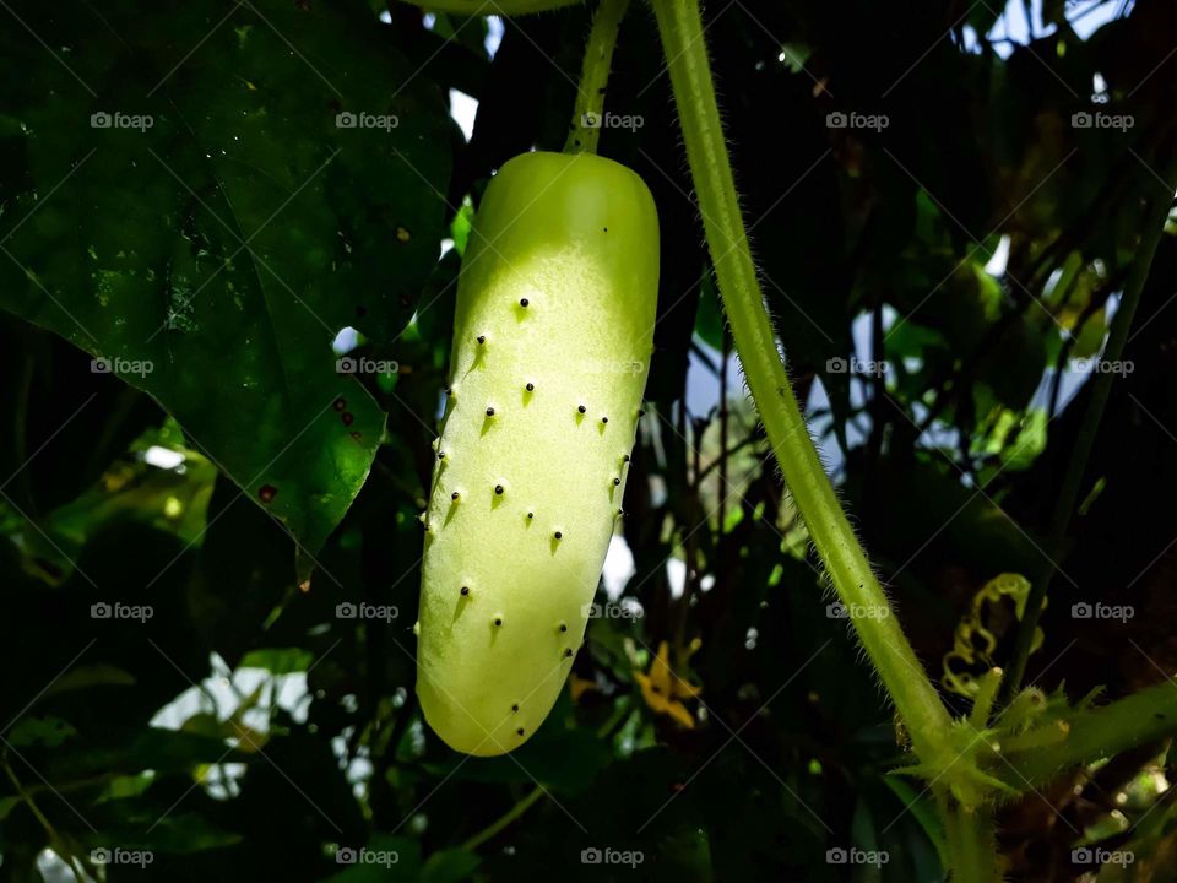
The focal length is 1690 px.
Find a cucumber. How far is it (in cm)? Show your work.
Pixel: (532, 442)
Endpoints: (478, 751), (581, 157)
Size in the image = √((581 − 478)² + (751 − 157)²) = 603 px
Real size ≈ 12.5 cm
Depth = focal length × real size / size in the image = 1690 × 12.5 / 603 = 35.0 cm
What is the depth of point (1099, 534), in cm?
49.8
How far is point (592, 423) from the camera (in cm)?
35.1
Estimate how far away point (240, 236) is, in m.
0.368
